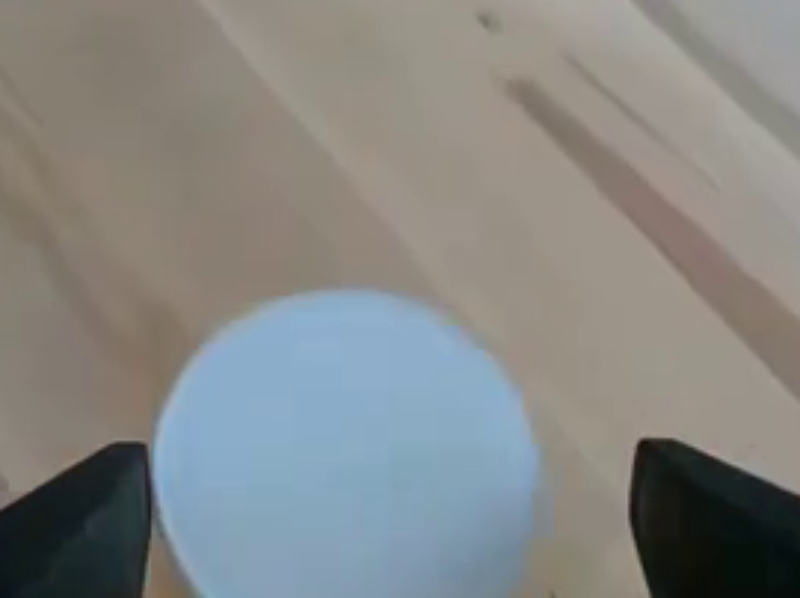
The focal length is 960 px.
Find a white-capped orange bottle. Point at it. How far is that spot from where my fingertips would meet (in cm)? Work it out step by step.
Where the fingertips would meet: at (412, 476), depth ≈ 10.9 cm
White-capped orange bottle: at (342, 484), depth ≈ 10.7 cm
Forward = object depth - fingertip depth = 10.7 - 10.9 = -0.2 cm
Right of the fingertips ≈ -0.8 cm
Down from the fingertips ≈ 0.1 cm
Distance = √(forward² + right² + down²) = √((-0.2)² + (-0.8)² + 0.1²) = 0.8 cm
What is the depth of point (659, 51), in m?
0.219
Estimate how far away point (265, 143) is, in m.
0.203
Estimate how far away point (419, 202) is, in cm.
19.9
